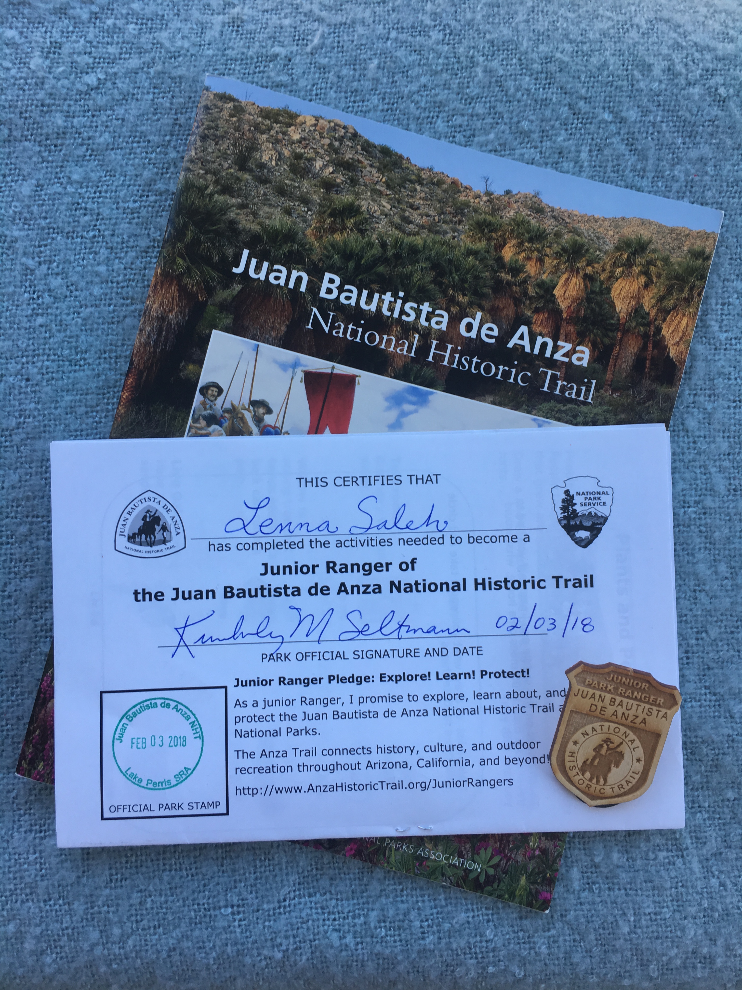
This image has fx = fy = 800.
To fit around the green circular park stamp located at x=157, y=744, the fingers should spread 0.033 m.
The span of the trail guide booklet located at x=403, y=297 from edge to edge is 0.204 m.
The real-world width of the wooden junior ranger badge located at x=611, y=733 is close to 0.037 m.
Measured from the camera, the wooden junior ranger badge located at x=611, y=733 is 0.277 m away.
